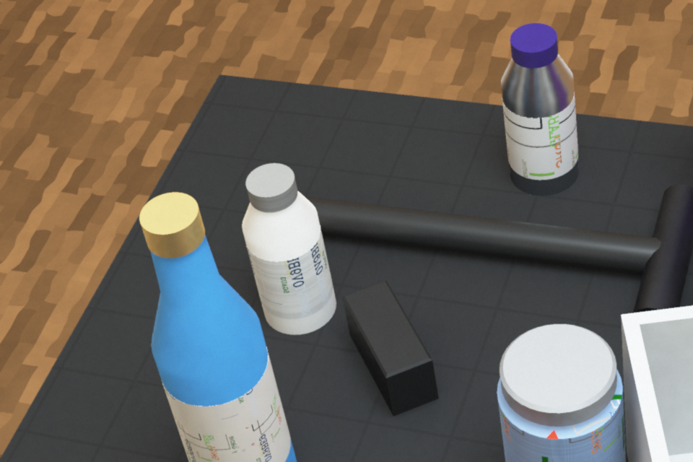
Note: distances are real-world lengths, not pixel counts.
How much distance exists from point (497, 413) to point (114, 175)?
153.4 cm

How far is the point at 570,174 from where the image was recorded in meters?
1.14

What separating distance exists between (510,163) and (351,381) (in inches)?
7.91

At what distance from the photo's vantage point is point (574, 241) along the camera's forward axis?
107.7 cm

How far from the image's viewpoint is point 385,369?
1004 millimetres

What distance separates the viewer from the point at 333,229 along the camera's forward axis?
112.9cm

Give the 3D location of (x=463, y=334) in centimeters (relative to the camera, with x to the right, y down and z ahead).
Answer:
(7.4, 6.6, 106.7)

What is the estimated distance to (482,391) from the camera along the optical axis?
3.386 ft

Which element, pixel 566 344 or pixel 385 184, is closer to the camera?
pixel 566 344

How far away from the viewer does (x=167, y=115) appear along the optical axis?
2.56 m

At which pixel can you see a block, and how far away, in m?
(390,348), 1.015 m

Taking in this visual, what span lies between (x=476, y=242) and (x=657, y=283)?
0.12 metres

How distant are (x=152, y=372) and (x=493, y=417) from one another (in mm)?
224

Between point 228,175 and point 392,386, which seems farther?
point 228,175

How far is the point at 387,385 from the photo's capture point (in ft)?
3.30

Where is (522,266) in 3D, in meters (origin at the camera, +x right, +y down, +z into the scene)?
(0.115, 0.023, 1.102)

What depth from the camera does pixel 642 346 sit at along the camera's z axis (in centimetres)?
88.3

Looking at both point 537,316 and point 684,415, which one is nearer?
point 684,415
